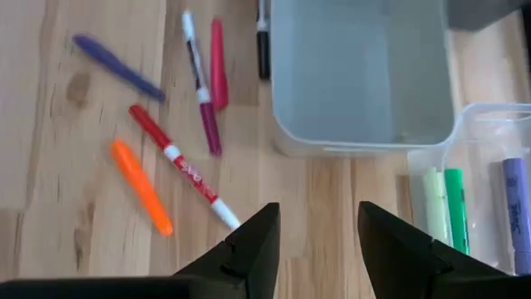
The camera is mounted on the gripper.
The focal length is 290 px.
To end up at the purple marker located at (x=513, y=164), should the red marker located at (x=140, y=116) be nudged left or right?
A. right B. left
A. right
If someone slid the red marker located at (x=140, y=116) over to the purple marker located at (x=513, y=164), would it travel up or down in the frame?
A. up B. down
B. down
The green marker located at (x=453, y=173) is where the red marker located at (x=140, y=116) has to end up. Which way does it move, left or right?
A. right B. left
A. right
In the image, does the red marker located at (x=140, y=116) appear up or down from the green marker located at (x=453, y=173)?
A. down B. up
B. up
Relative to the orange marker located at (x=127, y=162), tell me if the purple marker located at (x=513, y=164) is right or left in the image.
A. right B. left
A. right
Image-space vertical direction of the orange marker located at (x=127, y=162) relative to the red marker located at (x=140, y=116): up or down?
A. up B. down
B. down
